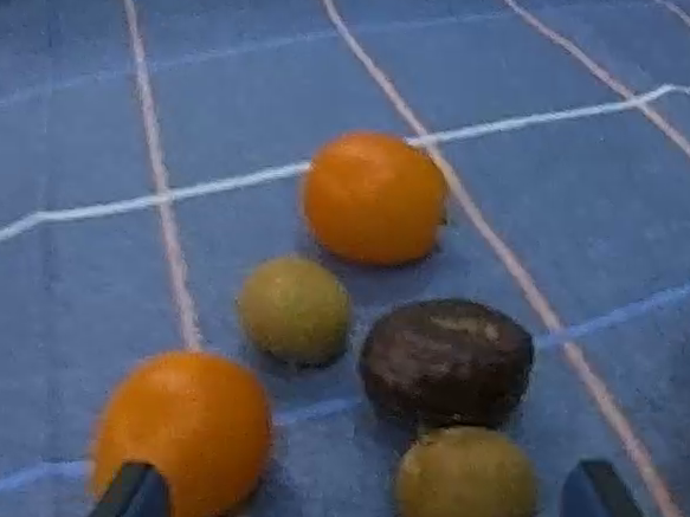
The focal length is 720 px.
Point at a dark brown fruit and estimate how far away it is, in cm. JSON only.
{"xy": [449, 359], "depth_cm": 14.8}
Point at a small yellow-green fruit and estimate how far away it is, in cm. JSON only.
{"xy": [462, 486], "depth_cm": 13.2}
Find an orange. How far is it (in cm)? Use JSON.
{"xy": [186, 412], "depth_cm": 13.5}
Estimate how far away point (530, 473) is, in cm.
13.6
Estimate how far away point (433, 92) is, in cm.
26.7
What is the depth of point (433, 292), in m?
0.194
